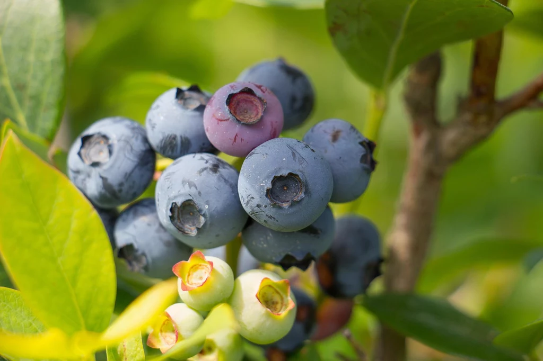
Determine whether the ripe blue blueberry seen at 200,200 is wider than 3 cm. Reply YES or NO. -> NO.
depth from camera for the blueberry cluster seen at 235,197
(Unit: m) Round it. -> 0.13 m.
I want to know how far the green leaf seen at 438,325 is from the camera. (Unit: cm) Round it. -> 18 cm.
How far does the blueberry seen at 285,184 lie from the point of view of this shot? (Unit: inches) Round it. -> 5 in.
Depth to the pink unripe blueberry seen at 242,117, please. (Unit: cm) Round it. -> 13 cm.
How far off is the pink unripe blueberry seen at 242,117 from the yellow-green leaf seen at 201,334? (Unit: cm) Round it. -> 4 cm.
